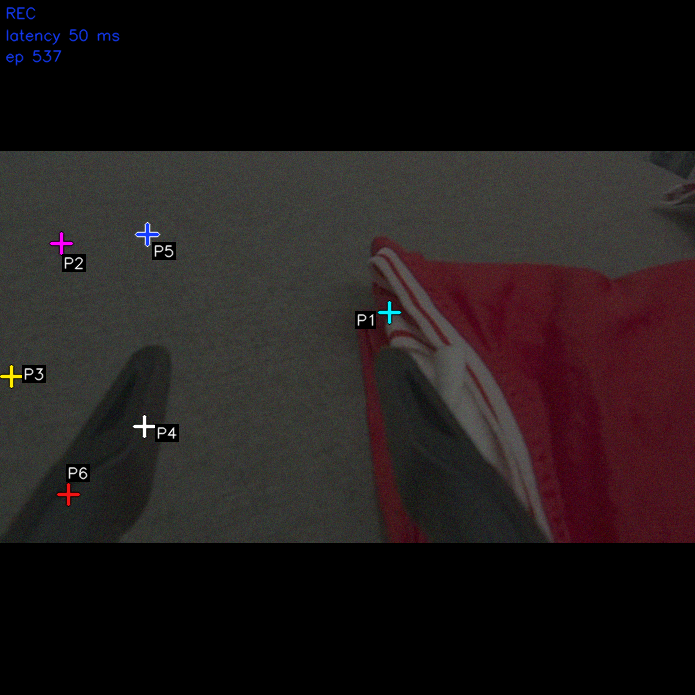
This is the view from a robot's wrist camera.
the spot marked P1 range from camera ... 7.5 inches
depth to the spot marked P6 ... 2.7 inches
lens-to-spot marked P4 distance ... 3.2 inches
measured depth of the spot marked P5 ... 8.9 inches
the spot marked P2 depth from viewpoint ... 8.3 inches
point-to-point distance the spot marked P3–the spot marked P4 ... 4.0 inches
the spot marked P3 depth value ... 6.1 inches
